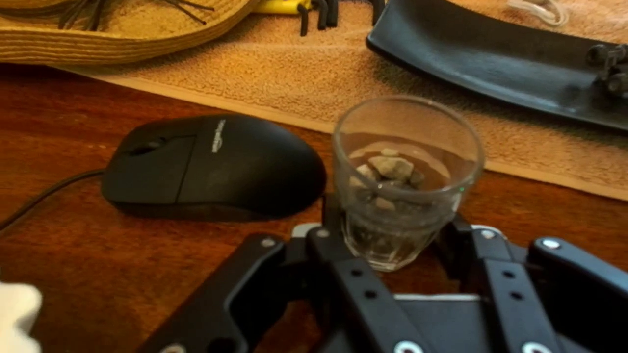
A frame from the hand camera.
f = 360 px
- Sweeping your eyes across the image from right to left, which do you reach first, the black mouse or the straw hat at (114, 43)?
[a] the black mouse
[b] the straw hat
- a
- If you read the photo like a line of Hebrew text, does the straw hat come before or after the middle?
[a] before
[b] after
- b
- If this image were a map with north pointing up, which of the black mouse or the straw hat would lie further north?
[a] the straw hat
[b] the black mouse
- a
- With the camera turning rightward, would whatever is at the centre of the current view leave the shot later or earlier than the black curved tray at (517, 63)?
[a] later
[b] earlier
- b
